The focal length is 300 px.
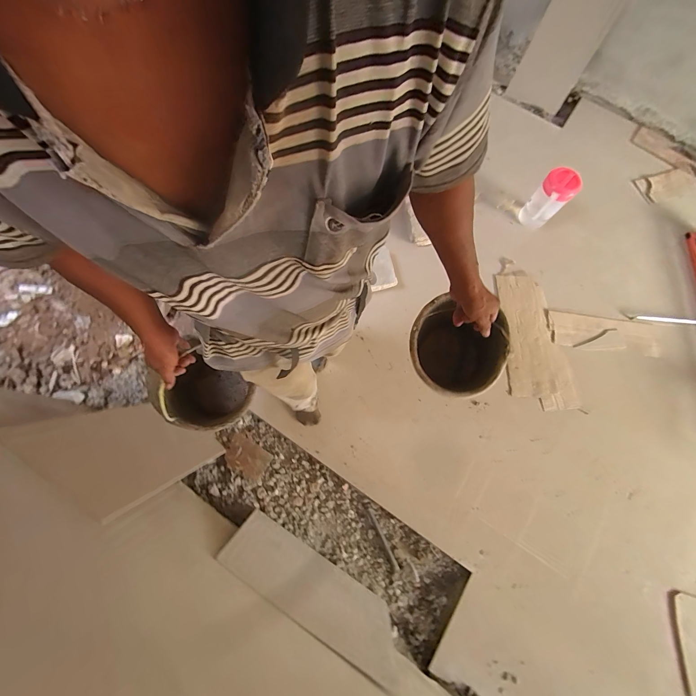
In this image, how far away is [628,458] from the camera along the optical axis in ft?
4.183

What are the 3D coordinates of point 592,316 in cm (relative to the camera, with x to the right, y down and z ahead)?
(117.3, -15.2, 145.9)

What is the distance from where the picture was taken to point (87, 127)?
0.519ft

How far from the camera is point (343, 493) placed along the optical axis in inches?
46.92

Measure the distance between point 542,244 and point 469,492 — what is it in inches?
49.36

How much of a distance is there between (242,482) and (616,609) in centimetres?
146.5

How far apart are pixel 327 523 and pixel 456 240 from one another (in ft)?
3.639

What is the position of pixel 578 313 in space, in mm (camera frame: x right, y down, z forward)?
(1120, -169, 1481)

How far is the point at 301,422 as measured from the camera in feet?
3.975

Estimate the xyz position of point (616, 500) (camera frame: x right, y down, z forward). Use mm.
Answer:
(1071, 607, 1212)

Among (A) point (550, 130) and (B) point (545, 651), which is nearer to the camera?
(B) point (545, 651)

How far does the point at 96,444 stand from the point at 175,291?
3.842ft

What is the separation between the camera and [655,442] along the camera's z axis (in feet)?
4.306

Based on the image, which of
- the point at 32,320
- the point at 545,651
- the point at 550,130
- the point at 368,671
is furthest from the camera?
the point at 550,130

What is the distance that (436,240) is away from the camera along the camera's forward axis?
505 mm

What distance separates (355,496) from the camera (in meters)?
1.194

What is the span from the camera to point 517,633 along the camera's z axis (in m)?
1.090

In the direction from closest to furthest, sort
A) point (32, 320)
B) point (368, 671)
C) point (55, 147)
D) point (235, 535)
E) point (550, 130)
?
1. point (55, 147)
2. point (368, 671)
3. point (235, 535)
4. point (32, 320)
5. point (550, 130)

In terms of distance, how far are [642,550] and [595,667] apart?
1.443 feet

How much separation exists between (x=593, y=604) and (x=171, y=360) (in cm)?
165.3

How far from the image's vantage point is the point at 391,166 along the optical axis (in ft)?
0.810

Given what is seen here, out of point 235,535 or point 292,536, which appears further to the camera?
point 292,536

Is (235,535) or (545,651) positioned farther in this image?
(545,651)
